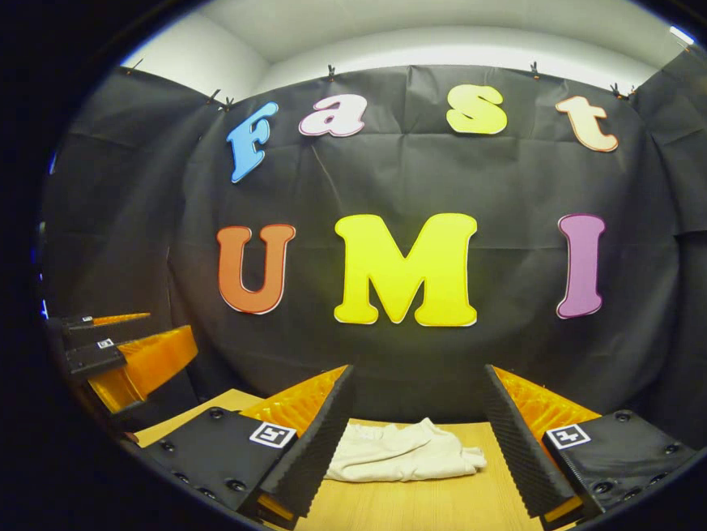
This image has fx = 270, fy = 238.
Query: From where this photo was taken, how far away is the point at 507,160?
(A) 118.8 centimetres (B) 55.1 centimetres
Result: B
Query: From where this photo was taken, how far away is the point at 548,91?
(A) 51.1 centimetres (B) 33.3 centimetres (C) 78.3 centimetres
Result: A
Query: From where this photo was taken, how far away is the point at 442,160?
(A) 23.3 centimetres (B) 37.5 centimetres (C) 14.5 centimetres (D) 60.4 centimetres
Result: D
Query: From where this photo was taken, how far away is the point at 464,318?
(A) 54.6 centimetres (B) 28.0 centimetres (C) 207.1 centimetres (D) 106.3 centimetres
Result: A
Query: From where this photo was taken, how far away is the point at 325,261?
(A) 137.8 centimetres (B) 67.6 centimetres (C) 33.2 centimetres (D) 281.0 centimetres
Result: B
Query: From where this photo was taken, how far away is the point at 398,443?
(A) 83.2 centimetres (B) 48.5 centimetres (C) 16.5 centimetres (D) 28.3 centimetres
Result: B
